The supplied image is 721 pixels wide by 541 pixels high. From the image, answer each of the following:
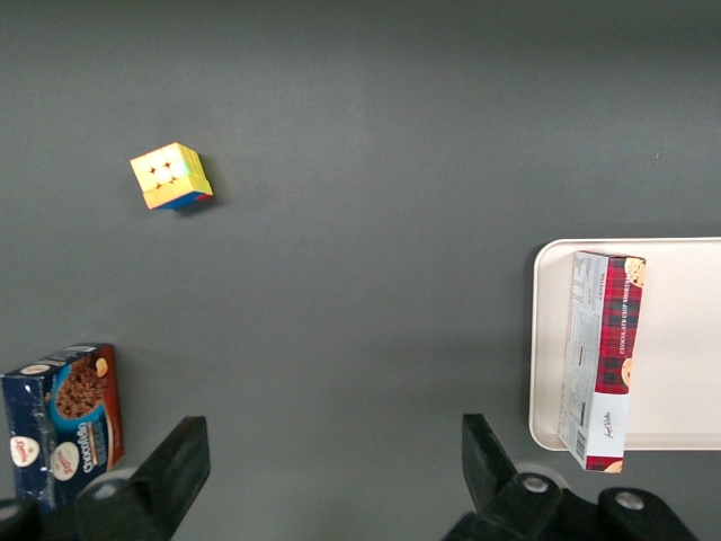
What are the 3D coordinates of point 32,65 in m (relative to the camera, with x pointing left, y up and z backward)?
(0.395, 0.250, -0.519)

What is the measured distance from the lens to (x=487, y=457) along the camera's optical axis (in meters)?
0.116

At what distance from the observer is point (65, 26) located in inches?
20.20

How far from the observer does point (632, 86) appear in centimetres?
50.3

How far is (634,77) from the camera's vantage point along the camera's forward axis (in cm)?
50.2

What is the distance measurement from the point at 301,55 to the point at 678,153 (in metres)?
0.457

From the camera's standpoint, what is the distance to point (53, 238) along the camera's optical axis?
0.540 metres

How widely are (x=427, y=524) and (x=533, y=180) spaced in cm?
45.7

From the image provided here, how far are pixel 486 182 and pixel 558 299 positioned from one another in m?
0.167

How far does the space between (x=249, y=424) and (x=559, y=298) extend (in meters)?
0.419

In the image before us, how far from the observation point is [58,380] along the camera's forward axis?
46.1 centimetres

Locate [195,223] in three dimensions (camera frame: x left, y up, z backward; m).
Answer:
(0.206, 0.065, -0.534)

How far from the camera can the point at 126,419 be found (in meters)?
0.564

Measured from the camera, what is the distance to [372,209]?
526 mm

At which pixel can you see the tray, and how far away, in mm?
(682, 338), 530 mm

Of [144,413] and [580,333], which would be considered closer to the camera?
[580,333]

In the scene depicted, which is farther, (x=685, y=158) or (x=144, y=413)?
(x=144, y=413)

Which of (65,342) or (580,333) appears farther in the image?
(65,342)
